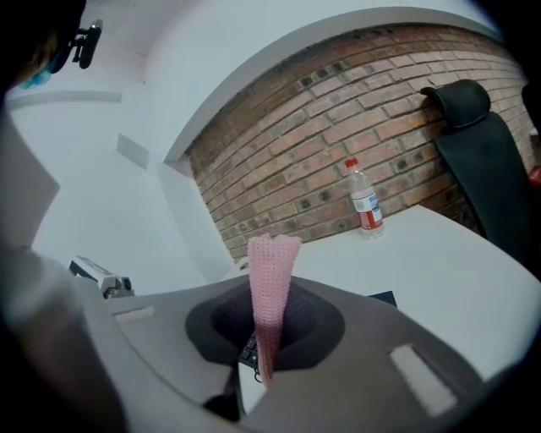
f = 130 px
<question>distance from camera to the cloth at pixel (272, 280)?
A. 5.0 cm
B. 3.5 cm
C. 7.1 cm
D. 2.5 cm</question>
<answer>C. 7.1 cm</answer>
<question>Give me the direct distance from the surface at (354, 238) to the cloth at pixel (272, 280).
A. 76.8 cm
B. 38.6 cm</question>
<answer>B. 38.6 cm</answer>
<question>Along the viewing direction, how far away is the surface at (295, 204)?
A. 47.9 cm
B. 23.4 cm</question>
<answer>A. 47.9 cm</answer>
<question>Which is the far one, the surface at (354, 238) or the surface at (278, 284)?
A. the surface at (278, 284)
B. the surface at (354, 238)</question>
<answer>B. the surface at (354, 238)</answer>
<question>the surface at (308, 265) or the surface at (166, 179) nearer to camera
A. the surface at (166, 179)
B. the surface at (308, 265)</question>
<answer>B. the surface at (308, 265)</answer>
